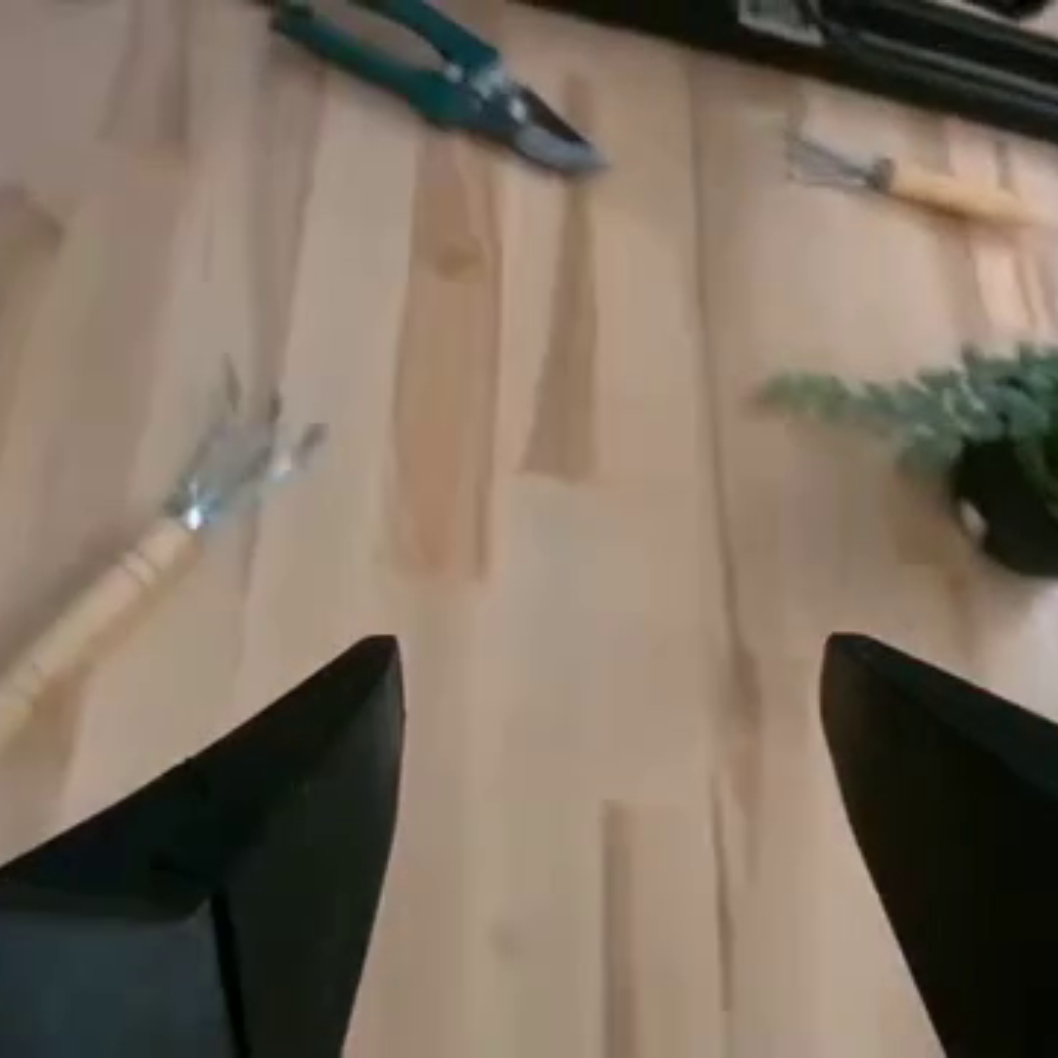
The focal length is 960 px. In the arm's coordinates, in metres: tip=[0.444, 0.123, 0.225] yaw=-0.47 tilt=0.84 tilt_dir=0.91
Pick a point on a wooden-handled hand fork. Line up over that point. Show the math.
Wooden-handled hand fork: at (245, 459)
Going straight down, the gripper lands at: (426, 897)
Offset right in the picture ≈ -0.080 m
Offset up in the picture ≈ 0.152 m
Picture right, in the arm's axes = (cos(yaw), sin(yaw)) = (cos(-0.47), sin(-0.47)) = (0.892, -0.453)
Picture up, in the arm's axes = (-sin(yaw), cos(yaw)) = (0.453, 0.892)
Move = offset right * picture right + offset up * picture up = -0.080 * (0.892, -0.453) + 0.152 * (0.453, 0.892) = (-0.003, 0.172) m
New position = tip + move = (0.444, 0.123) + (-0.003, 0.172) = (0.441, 0.295) m
Length of the move = sqrt((-0.003)^2 + 0.172^2) = 0.172 m
Lined up before the move (within 0.02 m)? 0.172 >= 0.02, so no
